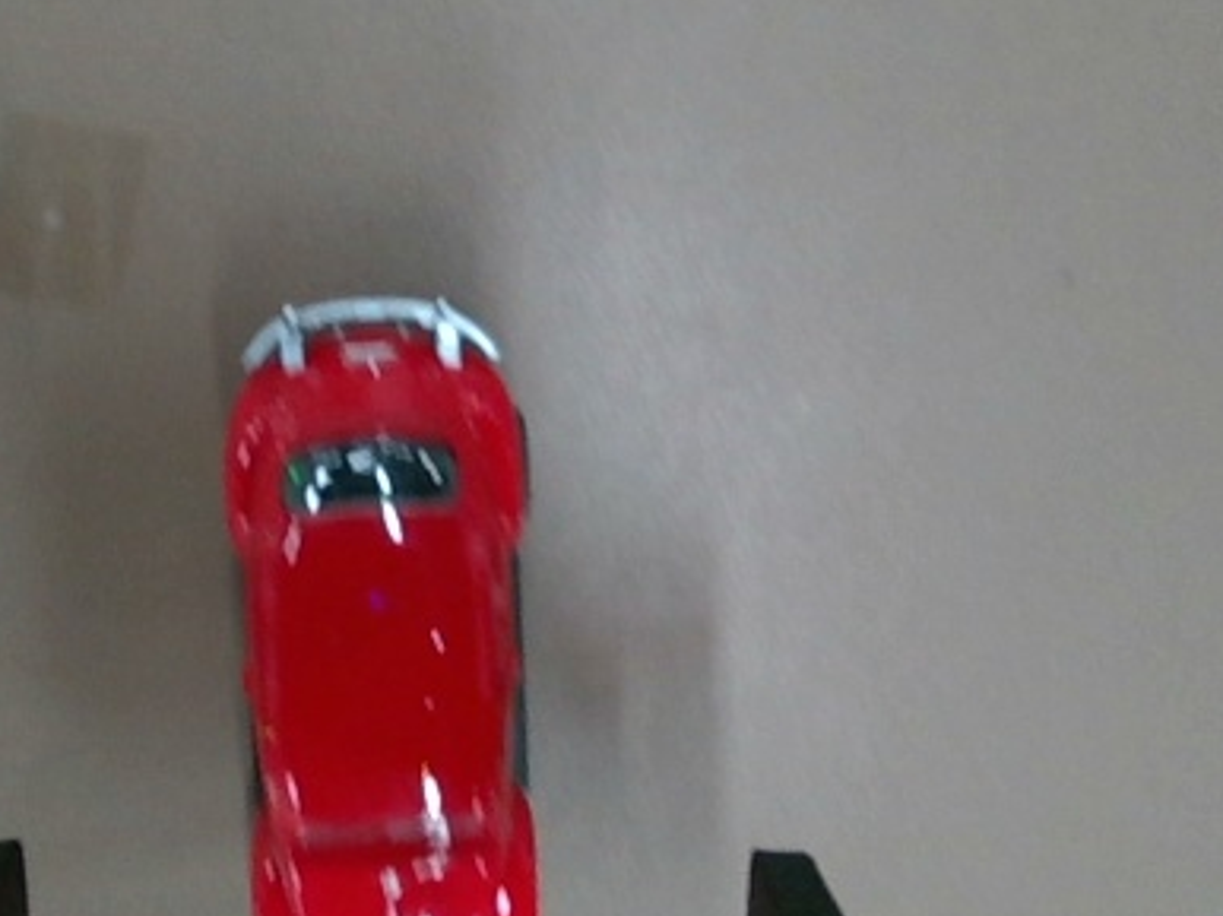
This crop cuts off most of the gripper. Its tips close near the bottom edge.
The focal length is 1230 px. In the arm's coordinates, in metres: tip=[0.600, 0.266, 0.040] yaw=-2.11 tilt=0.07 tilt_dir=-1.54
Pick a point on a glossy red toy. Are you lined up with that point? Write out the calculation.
Glossy red toy: at (381, 705)
Going straight down, the gripper lands at: (399, 845)
Error right in the picture ≈ -0.002 m
Error up in the picture ≈ 0.021 m
Picture right, in the arm's axes = (cos(yaw), sin(yaw)) = (cos(-2.11), sin(-2.11)) = (-0.513, -0.858)
Picture up, in the arm's axes = (-sin(yaw), cos(yaw)) = (0.858, -0.513)
Move = error right × picture right + error up × picture up = -0.002 × (-0.513, -0.858) + 0.021 × (0.858, -0.513) = (0.019, -0.009) m
Target = tip + move = (0.600, 0.266) + (0.019, -0.009) = (0.619, 0.257) m
Length of the move = √(0.019² + (-0.009)²) = 0.021 m
Lined up (within 0.02 m)? 0.021 ≥ 0.02, so no
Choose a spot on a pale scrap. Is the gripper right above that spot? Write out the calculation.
Pale scrap: at (58, 201)
Going straight down, the gripper lands at: (399, 845)
Error right in the picture ≈ -0.053 m
Error up in the picture ≈ 0.096 m
Picture right, in the arm's axes = (cos(yaw), sin(yaw)) = (cos(-2.11), sin(-2.11)) = (-0.513, -0.858)
Picture up, in the arm's axes = (-sin(yaw), cos(yaw)) = (0.858, -0.513)
Move = error right × picture right + error up × picture up = -0.053 × (-0.513, -0.858) + 0.096 × (0.858, -0.513) = (0.110, -0.004) m
Target = tip + move = (0.600, 0.266) + (0.110, -0.004) = (0.710, 0.262) m
Length of the move = √(0.110² + (-0.004)²) = 0.110 m
Lined up (within 0.02 m)? 0.110 ≥ 0.02, so no
